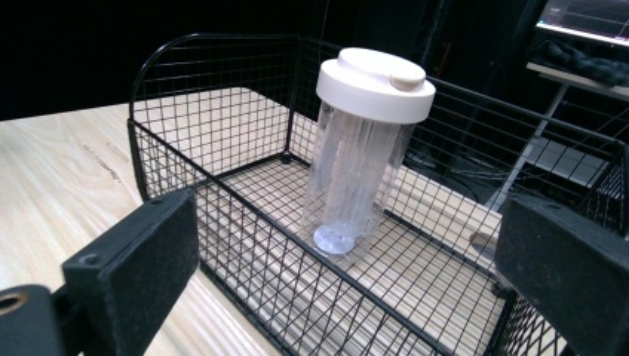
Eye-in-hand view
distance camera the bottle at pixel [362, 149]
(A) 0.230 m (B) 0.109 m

(A) 0.230 m

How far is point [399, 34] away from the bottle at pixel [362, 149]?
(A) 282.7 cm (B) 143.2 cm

(B) 143.2 cm

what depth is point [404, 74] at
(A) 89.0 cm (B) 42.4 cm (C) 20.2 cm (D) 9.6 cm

(C) 20.2 cm

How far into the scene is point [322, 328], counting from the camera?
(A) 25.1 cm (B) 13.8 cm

(A) 25.1 cm

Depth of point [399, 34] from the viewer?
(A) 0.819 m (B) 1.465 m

(B) 1.465 m

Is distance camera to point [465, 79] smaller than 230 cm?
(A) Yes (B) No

(A) Yes

